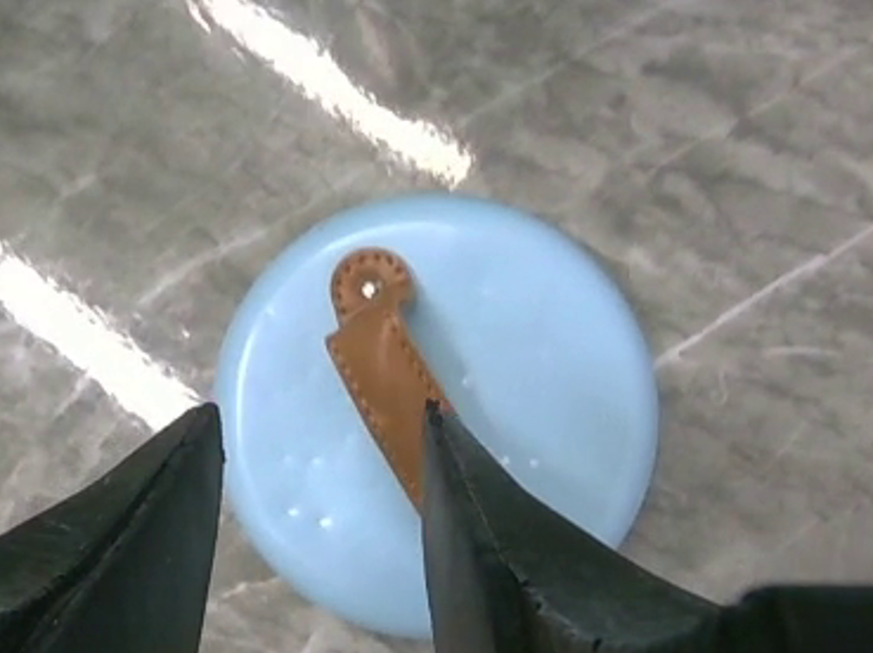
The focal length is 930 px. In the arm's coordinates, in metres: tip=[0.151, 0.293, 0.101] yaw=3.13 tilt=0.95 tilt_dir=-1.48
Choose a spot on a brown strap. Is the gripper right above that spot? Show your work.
Brown strap: pixel (382, 367)
Where the gripper would land: (361, 418)
Offset right in the picture ≈ 0.005 m
Offset up in the picture ≈ 0.011 m
Picture right, in the arm's axes = (cos(yaw), sin(yaw)) = (cos(3.13), sin(3.13)) = (-1.000, 0.012)
Picture up, in the arm's axes = (-sin(yaw), cos(yaw)) = (-0.012, -1.000)
Move = offset right * picture right + offset up * picture up = 0.005 * (-1.000, 0.012) + 0.011 * (-0.012, -1.000) = (-0.005, -0.011) m
New position = tip + move = (0.151, 0.293) + (-0.005, -0.011) = (0.146, 0.282) m
Distance to move = sqrt((-0.005)^2 + (-0.011)^2) = 0.012 m
Lined up (within 0.02 m)? 0.012 < 0.02, so yes
